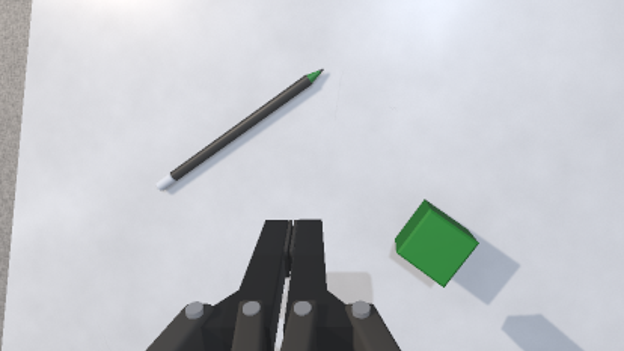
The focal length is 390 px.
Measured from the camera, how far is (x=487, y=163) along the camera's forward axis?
0.245 m

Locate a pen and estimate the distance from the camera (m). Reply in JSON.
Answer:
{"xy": [238, 130], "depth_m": 0.265}

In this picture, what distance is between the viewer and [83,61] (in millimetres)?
290

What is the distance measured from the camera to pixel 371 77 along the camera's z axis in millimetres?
252

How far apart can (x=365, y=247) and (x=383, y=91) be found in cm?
10.6

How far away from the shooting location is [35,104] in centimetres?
30.2

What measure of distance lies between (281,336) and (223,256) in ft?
0.229

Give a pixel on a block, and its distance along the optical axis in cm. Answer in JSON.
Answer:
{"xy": [434, 243], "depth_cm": 22.5}

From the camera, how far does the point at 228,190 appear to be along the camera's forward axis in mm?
280

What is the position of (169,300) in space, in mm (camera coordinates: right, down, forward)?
(-107, 93, 300)

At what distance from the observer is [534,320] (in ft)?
0.828

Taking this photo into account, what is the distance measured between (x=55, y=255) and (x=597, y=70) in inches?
16.03

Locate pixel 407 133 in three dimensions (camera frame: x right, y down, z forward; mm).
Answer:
(63, -29, 252)

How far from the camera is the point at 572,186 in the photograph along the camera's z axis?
0.238 meters

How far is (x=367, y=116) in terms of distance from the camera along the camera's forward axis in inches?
10.05
